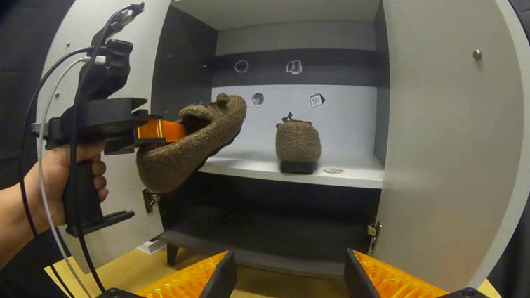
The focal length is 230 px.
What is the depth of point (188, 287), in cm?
8.7
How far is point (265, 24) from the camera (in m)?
0.571
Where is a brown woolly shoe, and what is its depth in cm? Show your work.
Position in the image: (298, 144)
Edge pixels: (276, 143), (320, 143)
Apparent span = 320 - 276 = 44 px
True span ≈ 6.7 cm
Distance from the camera = focal length * true span / apparent span = 230 * 6.7 / 44 = 35.0 cm
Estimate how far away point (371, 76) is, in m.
0.547
